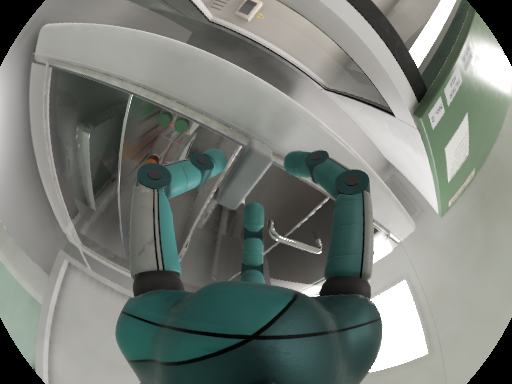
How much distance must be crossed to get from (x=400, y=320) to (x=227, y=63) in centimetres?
140.9

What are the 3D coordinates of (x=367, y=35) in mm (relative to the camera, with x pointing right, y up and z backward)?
(162, 227, -136)

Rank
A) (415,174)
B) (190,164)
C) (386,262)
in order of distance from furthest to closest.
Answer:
(386,262)
(415,174)
(190,164)

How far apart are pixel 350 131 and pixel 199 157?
49.06 inches

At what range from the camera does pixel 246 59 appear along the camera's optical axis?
0.773 m

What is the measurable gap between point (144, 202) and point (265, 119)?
0.402 feet

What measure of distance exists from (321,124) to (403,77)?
235 millimetres

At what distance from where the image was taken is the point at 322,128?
0.152m

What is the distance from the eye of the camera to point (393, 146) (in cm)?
55.2

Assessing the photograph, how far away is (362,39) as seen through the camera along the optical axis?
142 millimetres

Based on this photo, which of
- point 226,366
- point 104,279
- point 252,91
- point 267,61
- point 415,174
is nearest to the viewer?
point 226,366

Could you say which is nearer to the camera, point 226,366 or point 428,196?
point 226,366

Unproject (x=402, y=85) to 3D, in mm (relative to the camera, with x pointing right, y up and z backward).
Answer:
(259, 188, -182)

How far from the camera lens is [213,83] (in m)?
0.123

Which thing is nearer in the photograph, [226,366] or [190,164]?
[226,366]

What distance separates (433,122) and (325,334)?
1.395 ft

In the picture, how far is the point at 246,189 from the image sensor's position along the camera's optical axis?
13.1cm

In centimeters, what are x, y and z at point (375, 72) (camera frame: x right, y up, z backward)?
(21.5, 21.5, -20.2)

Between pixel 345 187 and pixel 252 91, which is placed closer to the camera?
pixel 345 187

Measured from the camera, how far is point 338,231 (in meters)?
0.062

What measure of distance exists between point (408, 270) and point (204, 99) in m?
1.363

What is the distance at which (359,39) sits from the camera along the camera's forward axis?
0.478 feet

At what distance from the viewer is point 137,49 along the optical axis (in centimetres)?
9.1
